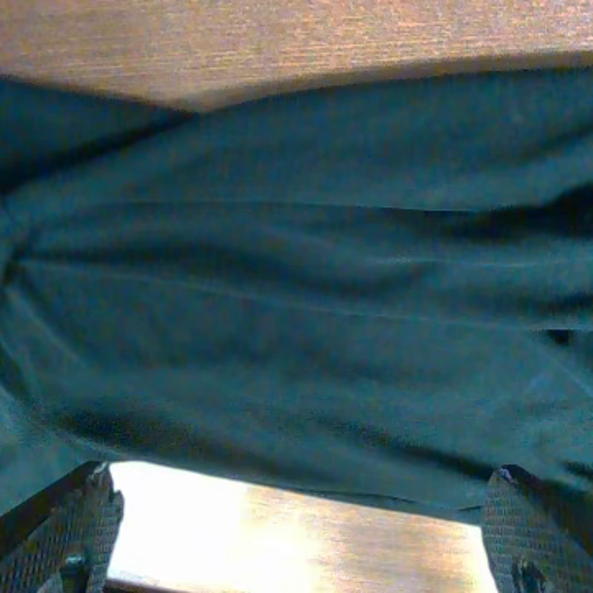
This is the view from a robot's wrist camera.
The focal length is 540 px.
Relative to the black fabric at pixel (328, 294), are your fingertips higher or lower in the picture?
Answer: Lower.
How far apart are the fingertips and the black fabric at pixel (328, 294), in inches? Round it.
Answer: 9 in.
